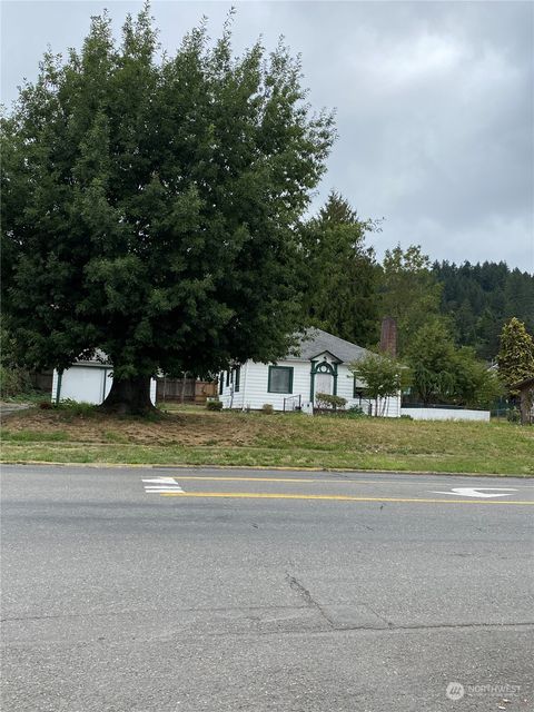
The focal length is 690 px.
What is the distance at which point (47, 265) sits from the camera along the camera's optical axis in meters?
17.7

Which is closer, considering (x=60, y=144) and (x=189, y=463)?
(x=189, y=463)

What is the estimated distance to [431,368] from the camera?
143 feet

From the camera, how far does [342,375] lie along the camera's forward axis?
37594 mm

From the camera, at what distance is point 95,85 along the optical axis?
18484mm

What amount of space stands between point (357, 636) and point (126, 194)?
15599 millimetres

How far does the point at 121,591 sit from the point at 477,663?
2719 mm

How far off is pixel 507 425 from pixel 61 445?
2416 cm

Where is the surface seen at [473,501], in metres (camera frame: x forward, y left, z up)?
(11.29, -3.38, -2.38)

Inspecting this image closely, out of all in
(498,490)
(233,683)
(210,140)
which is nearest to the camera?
(233,683)

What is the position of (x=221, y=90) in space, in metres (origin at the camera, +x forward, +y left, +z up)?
(18.73, 1.23, 7.22)

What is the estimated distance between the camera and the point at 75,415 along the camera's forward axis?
20141 mm

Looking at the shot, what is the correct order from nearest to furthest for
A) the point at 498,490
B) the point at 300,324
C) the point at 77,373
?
the point at 498,490, the point at 300,324, the point at 77,373

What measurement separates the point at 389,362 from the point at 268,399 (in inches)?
270

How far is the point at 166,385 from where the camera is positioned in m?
43.6

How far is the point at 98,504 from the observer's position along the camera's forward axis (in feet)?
30.3

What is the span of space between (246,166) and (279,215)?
167 cm

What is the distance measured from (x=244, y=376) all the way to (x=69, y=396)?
8907mm

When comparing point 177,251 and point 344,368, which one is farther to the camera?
point 344,368

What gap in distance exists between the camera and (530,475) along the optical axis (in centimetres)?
1636

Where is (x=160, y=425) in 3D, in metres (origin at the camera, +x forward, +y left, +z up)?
(20.14, 3.11, -2.03)

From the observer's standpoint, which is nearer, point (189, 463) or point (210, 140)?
point (189, 463)

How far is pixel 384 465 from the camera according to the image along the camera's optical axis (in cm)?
1639
